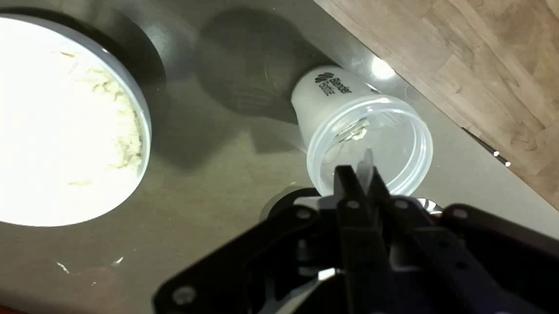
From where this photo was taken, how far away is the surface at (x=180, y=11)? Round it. about 31 cm
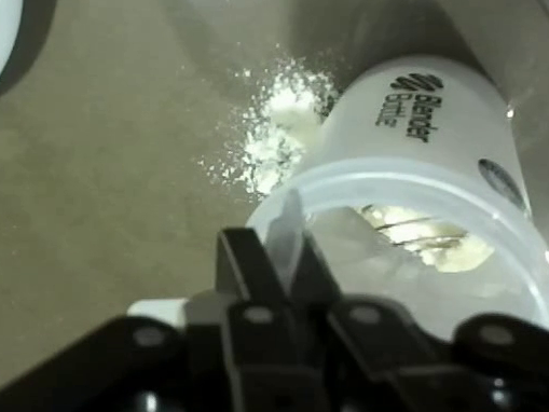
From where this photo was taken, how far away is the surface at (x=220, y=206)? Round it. about 38 cm
